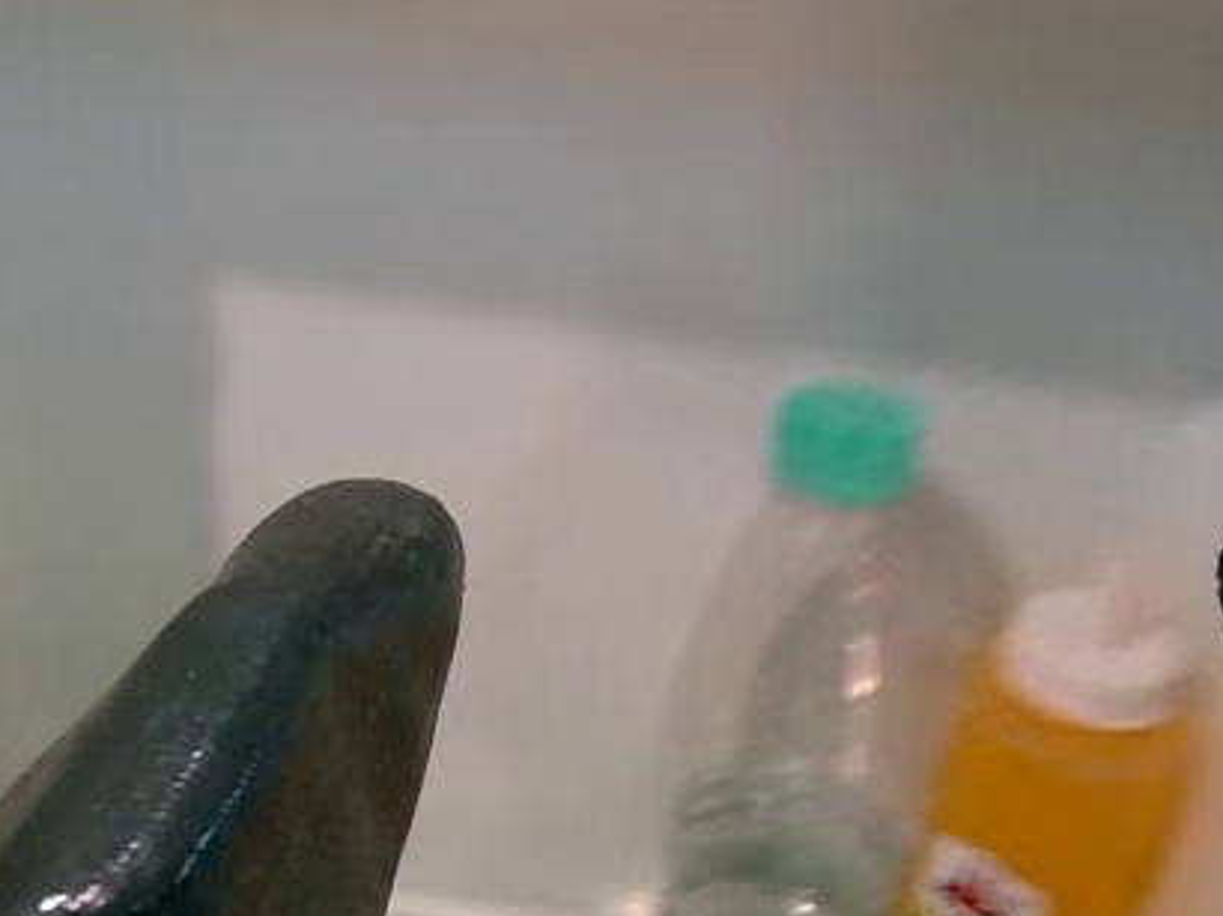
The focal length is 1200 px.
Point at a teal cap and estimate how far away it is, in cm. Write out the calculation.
Position in the image: (848, 440)
Endpoints: (773, 436), (916, 452)
Apparent span = sqrt((916 - 773)^2 + (452 - 436)^2) = 144 px
Physical span ≈ 3.1 cm
Distance from the camera = focal length * physical span / apparent span = 1200 * 3.1 / 144 = 25.8 cm
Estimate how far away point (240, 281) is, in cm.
28.2
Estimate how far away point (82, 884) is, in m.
0.056
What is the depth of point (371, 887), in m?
0.081
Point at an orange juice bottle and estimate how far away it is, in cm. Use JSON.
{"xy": [1066, 768], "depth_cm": 24.5}
